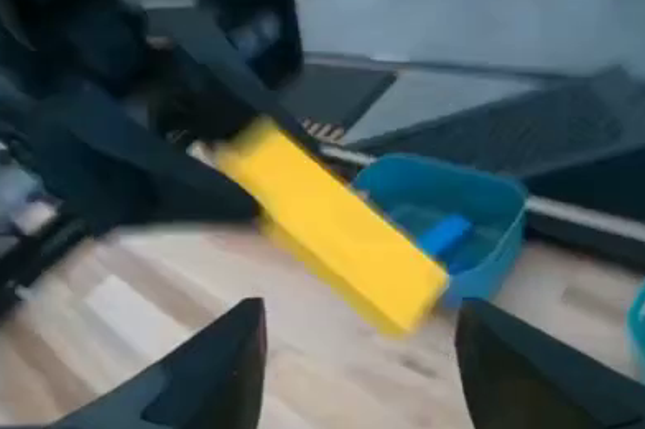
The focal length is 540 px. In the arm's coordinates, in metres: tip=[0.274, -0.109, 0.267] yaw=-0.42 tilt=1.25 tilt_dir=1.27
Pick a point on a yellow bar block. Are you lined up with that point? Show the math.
Yellow bar block: pixel (336, 245)
Where the gripper would land, going straight down: below the picture
Offset right in the picture ≈ -0.010 m
Offset up in the picture ≈ 0.044 m
Picture right, in the arm's axes = (cos(yaw), sin(yaw)) = (cos(-0.42), sin(-0.42)) = (0.913, -0.408)
Picture up, in the arm's axes = (-sin(yaw), cos(yaw)) = (0.408, 0.913)
Move = offset right × picture right + offset up × picture up = -0.010 × (0.913, -0.408) + 0.044 × (0.408, 0.913) = (0.009, 0.044) m
New position = tip + move = (0.274, -0.109) + (0.009, 0.044) = (0.283, -0.065) m
Length of the move = √(0.009² + 0.044²) = 0.045 m
Lined up (within 0.02 m)? 0.045 ≥ 0.02, so no
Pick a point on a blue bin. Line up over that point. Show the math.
Blue bin: pixel (477, 204)
Where the gripper would land, going straight down: below the picture
Offset right in the picture ≈ 0.054 m
Offset up in the picture ≈ 0.299 m
Picture right, in the arm's axes = (cos(yaw), sin(yaw)) = (cos(-0.42), sin(-0.42)) = (0.913, -0.408)
Picture up, in the arm's axes = (-sin(yaw), cos(yaw)) = (0.408, 0.913)
Move = offset right × picture right + offset up × picture up = 0.054 × (0.913, -0.408) + 0.299 × (0.408, 0.913) = (0.171, 0.251) m
New position = tip + move = (0.274, -0.109) + (0.171, 0.251) = (0.445, 0.142) m
Length of the move = √(0.171² + 0.251²) = 0.304 m
Already lined up (within 0.02 m)? 0.304 ≥ 0.02, so no
